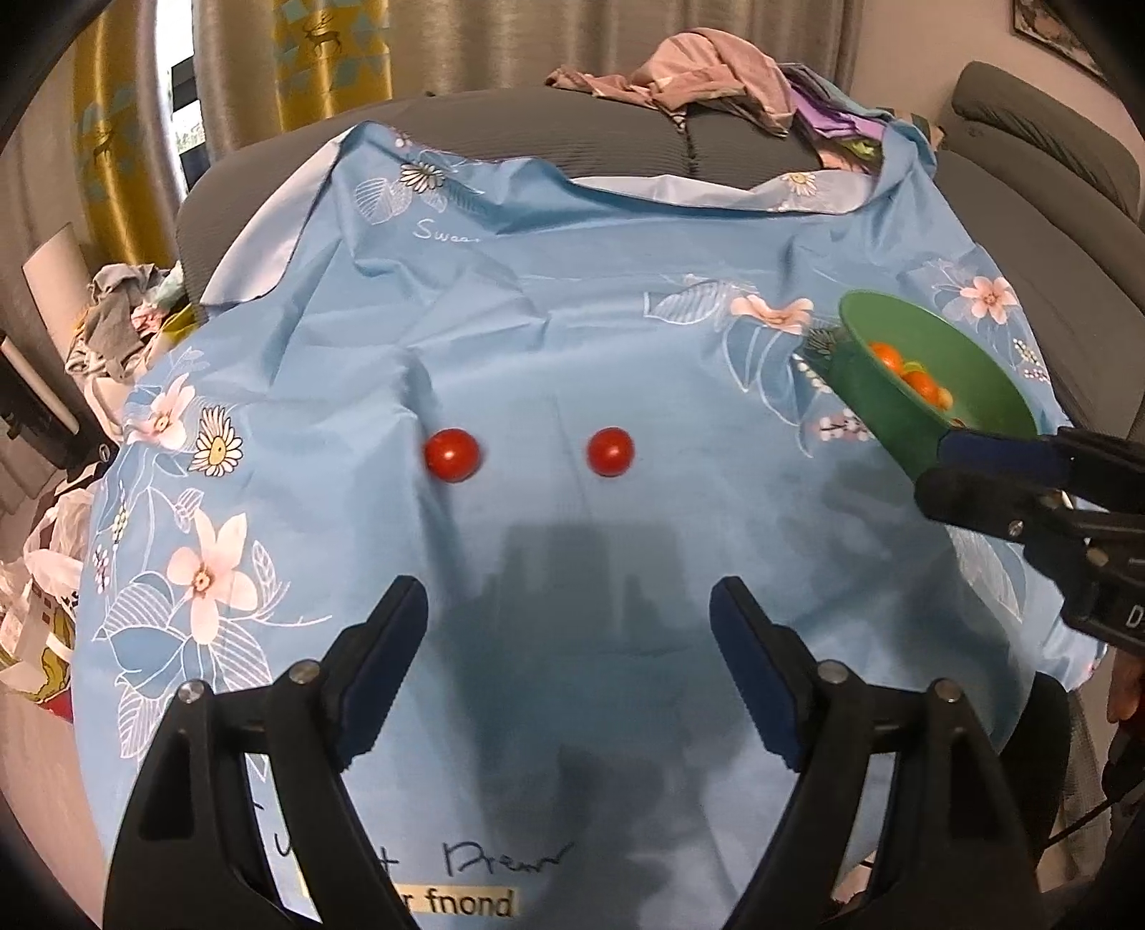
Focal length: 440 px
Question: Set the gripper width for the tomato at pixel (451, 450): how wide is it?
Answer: 1.3 in

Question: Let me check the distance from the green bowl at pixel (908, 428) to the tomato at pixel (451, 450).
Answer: 11.0 in

